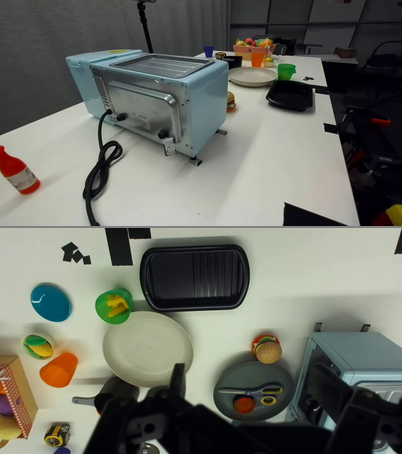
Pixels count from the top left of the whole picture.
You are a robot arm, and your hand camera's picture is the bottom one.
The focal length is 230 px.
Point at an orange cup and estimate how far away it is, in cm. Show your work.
Location: (60, 370)
Endpoints: (52, 360), (69, 382)
Apparent size = sqrt((69 - 52)^2 + (382 - 360)^2) = 28 px
Real size: about 7.6 cm
Distance from the camera = focal length * real size / apparent size = 230 * 7.6 / 28 = 62.4 cm
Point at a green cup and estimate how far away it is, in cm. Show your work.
Location: (102, 307)
Endpoints: (95, 305), (132, 305)
Apparent size = 132 - 95 = 37 px
Real size: about 8.1 cm
Distance from the camera = focal length * real size / apparent size = 230 * 8.1 / 37 = 50.4 cm
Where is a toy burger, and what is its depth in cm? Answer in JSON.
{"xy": [267, 348], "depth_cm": 60.2}
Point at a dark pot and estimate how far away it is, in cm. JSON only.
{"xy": [121, 388], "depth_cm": 66.6}
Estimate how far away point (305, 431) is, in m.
0.091
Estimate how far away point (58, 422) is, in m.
0.812
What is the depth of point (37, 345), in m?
0.603
